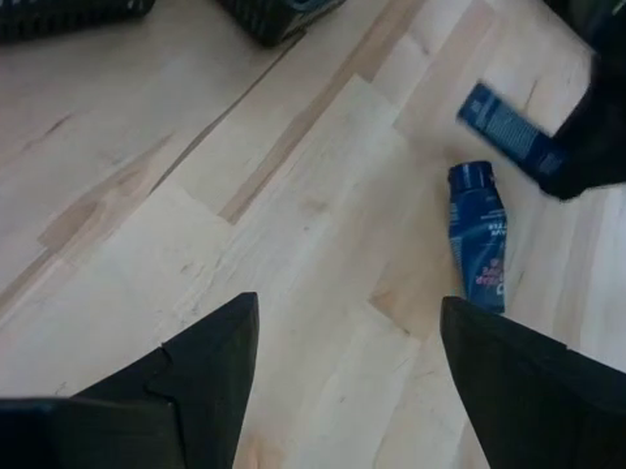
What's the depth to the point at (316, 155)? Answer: 0.267 metres
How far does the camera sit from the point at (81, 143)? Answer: 0.211 metres
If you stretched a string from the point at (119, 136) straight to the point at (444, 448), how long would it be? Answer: 0.247 metres
